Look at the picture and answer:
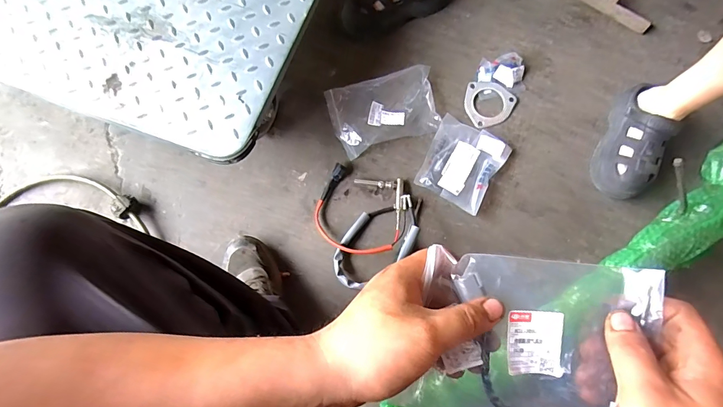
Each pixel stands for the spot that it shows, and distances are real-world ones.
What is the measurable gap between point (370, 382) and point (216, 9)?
70.1 centimetres

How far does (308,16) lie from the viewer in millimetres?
710

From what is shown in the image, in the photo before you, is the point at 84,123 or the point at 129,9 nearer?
the point at 129,9

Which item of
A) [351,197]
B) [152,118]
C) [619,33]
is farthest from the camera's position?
[619,33]

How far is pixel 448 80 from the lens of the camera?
873mm

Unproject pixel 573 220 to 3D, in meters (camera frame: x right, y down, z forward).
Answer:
(0.422, 0.033, 0.773)

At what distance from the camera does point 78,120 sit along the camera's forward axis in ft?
2.67

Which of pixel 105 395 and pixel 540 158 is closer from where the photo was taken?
pixel 105 395

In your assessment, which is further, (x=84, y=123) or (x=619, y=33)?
(x=619, y=33)

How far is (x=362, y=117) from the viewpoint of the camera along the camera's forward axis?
0.80 m

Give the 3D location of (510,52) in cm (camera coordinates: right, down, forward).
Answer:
(32.9, -33.3, 86.7)

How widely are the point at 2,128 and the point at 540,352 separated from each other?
104.3cm

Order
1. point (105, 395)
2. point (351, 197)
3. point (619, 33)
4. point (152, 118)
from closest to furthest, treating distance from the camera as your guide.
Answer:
point (105, 395)
point (152, 118)
point (351, 197)
point (619, 33)

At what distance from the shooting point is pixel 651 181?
2.430ft

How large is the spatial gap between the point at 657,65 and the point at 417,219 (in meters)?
0.65

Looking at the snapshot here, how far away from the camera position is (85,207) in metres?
0.78

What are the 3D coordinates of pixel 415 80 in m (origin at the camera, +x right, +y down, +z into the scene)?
(0.115, -0.262, 0.835)

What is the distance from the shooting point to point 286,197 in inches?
31.56

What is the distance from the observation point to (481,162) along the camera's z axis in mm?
796

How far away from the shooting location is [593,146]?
0.83 m

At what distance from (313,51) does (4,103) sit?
2.156 feet

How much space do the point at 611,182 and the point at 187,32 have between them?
0.82 metres

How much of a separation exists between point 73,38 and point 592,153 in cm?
100.7
